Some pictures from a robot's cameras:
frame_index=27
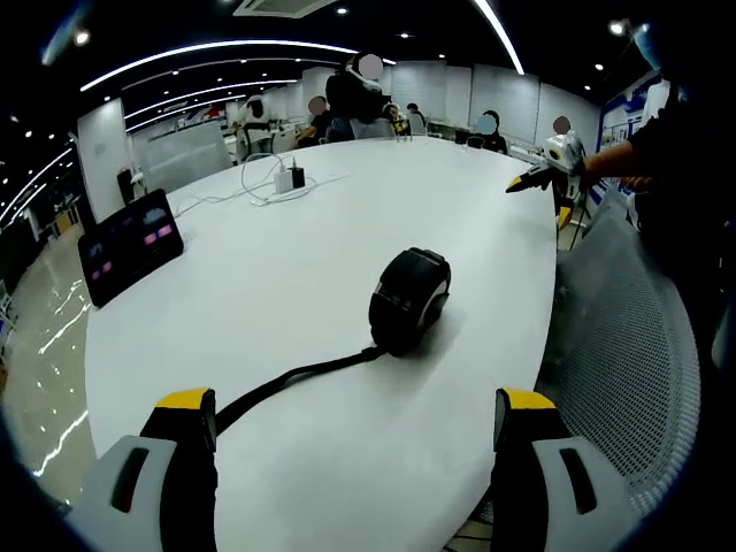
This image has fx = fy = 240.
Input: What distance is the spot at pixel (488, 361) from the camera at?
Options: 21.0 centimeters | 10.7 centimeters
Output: 21.0 centimeters
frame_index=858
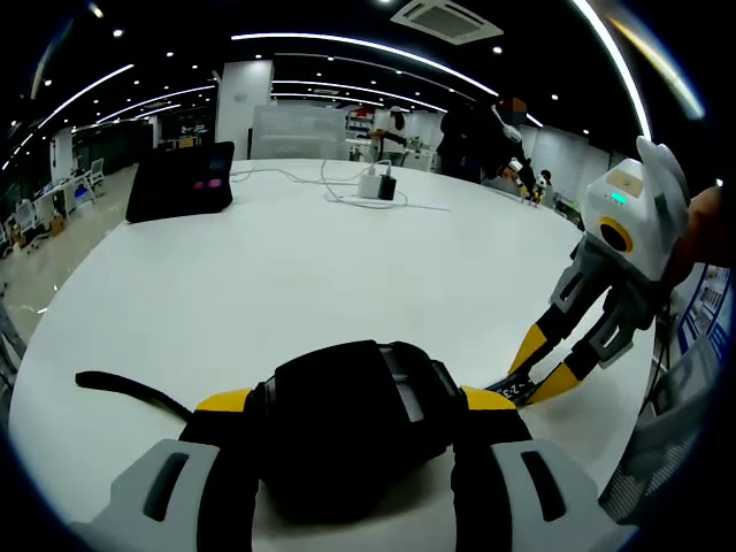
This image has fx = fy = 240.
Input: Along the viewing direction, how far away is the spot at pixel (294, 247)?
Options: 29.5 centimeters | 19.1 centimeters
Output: 29.5 centimeters
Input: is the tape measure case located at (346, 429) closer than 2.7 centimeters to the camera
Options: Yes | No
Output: No
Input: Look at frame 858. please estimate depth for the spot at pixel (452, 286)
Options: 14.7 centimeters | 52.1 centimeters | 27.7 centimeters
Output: 27.7 centimeters
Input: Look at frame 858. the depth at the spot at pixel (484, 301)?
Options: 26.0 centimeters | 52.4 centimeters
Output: 26.0 centimeters
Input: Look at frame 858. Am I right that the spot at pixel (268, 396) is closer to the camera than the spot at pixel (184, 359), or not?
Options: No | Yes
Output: Yes
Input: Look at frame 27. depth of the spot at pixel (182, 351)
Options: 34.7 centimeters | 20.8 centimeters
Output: 20.8 centimeters
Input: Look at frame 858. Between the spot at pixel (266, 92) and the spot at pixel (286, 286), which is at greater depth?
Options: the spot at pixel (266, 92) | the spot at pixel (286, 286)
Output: the spot at pixel (266, 92)
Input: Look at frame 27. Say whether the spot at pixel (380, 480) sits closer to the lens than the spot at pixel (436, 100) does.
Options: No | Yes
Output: Yes
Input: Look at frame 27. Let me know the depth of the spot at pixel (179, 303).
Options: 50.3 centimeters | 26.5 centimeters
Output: 26.5 centimeters
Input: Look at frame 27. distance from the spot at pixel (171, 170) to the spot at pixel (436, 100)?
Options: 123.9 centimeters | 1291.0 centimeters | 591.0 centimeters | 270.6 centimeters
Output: 591.0 centimeters
